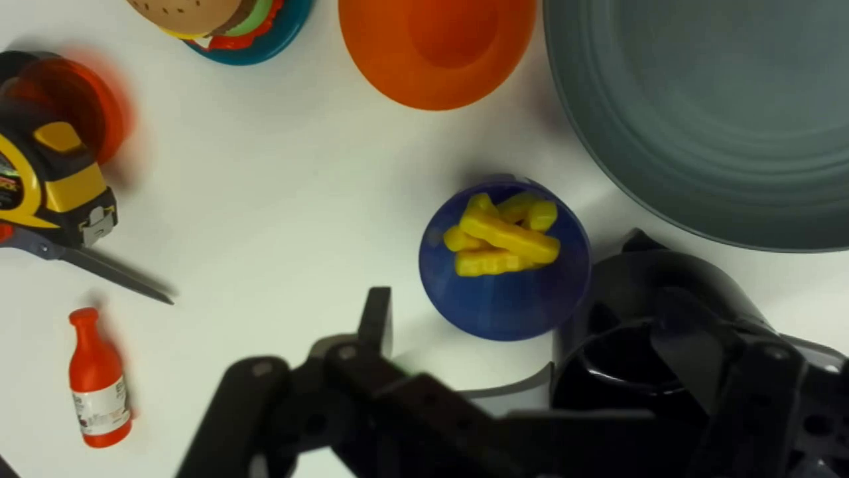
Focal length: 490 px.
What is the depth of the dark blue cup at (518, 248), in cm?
24.6
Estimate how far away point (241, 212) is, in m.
0.318
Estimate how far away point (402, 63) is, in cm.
24.0
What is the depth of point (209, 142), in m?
0.303
